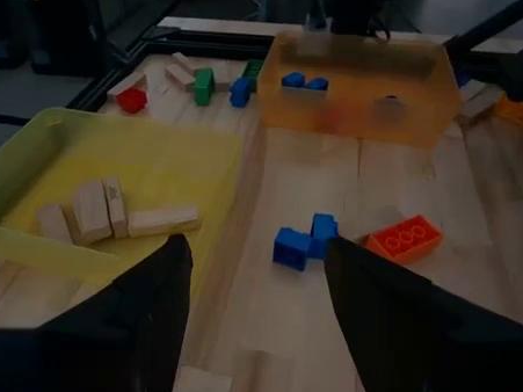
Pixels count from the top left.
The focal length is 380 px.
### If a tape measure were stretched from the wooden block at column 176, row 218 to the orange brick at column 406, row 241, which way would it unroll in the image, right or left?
right

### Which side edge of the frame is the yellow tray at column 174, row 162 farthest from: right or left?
right

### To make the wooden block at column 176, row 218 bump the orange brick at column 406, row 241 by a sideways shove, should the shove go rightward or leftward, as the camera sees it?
rightward

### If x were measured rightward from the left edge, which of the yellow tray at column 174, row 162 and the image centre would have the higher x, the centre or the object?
the centre

